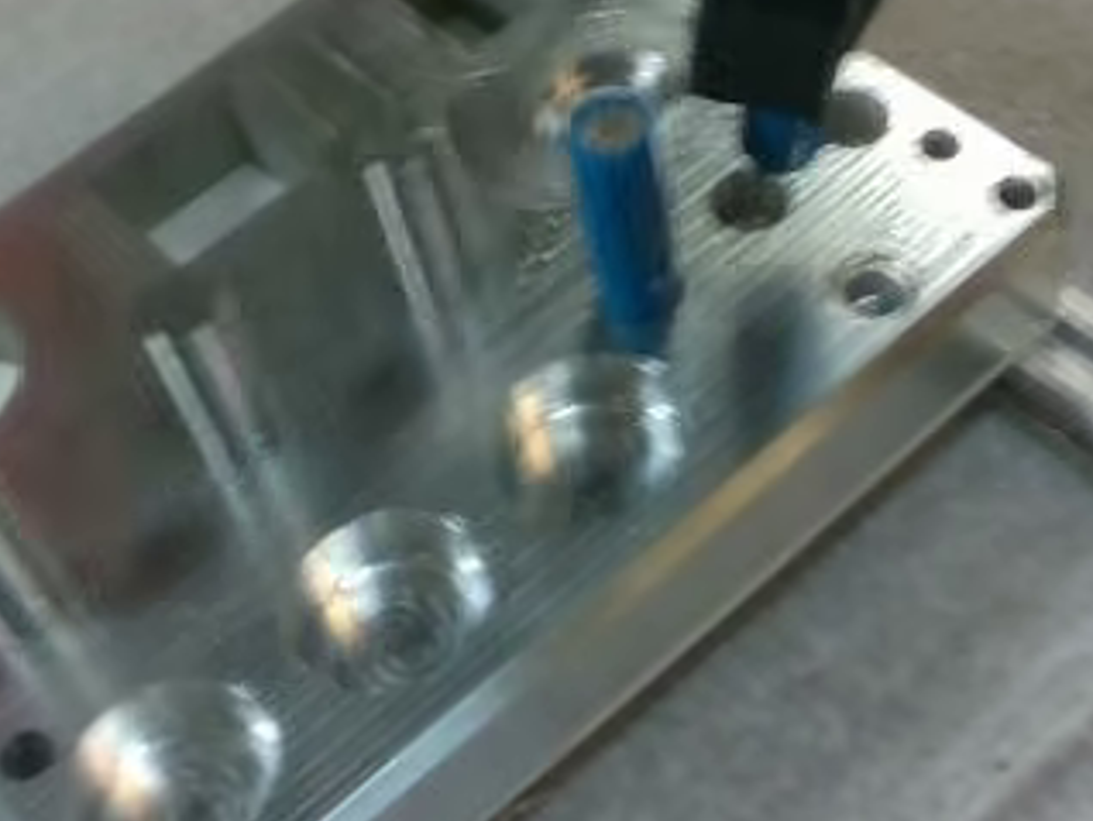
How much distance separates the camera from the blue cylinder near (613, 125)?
Roughly 388 mm from the viewpoint.
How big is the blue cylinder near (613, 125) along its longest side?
close to 52 mm
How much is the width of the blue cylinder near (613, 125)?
Around 16 mm, I'd say.
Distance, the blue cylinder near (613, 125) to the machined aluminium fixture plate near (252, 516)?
102 mm
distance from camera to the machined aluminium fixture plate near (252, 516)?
Approximately 406 mm.
